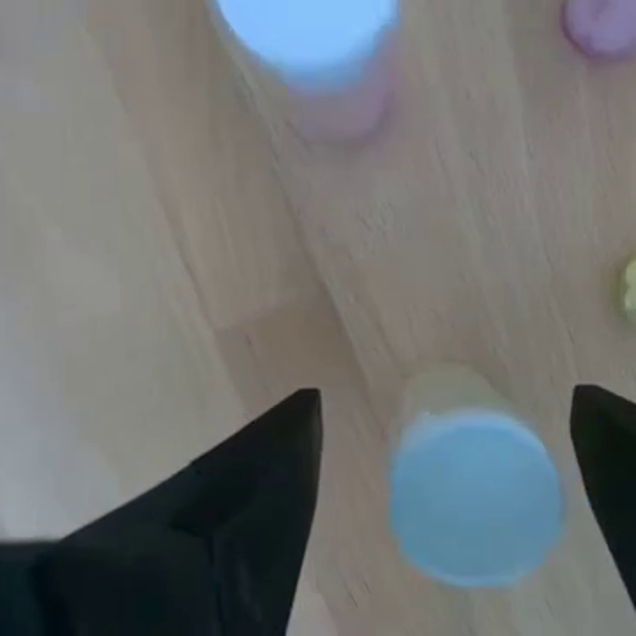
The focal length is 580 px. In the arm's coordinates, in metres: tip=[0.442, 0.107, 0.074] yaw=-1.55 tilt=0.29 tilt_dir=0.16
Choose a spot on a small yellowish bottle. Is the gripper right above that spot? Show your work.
Small yellowish bottle: pixel (474, 486)
Spot straight below the gripper: (456, 416)
Gap right in the image ≈ 0.001 m
Gap up in the image ≈ -0.005 m
Image right, in the arm's axes = (cos(yaw), sin(yaw)) = (cos(-1.55), sin(-1.55)) = (0.021, -1.000)
Image up, in the arm's axes = (-sin(yaw), cos(yaw)) = (1.000, 0.021)
Move = gap right × image right + gap up × image up = 0.001 × (0.021, -1.000) + (-0.005) × (1.000, 0.021) = (-0.005, -0.001) m
Goal = tip + move = (0.442, 0.107) + (-0.005, -0.001) = (0.437, 0.106) m
Length of the move = √((-0.005)² + (-0.001)²) = 0.005 m
Lined up (within 0.02 m)? 0.005 < 0.02, so yes
